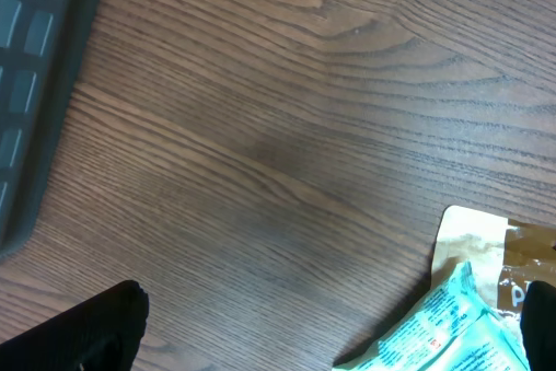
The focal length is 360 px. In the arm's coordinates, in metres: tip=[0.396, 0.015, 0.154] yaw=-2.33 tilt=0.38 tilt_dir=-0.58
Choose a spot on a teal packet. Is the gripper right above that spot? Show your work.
Teal packet: at (450, 337)
Spot straight below the gripper: (342, 204)
Offset right in the picture ≈ 0.070 m
Offset up in the picture ≈ -0.077 m
Picture right, in the arm's axes = (cos(yaw), sin(yaw)) = (cos(-2.33), sin(-2.33)) = (-0.688, -0.725)
Picture up, in the arm's axes = (-sin(yaw), cos(yaw)) = (0.725, -0.688)
Move = offset right × picture right + offset up × picture up = 0.070 × (-0.688, -0.725) + (-0.077) × (0.725, -0.688) = (-0.104, 0.002) m
Target = tip + move = (0.396, 0.015) + (-0.104, 0.002) = (0.292, 0.017) m
Distance to move = √((-0.104)² + 0.002²) = 0.104 m
Lined up (within 0.02 m)? 0.104 ≥ 0.02, so no
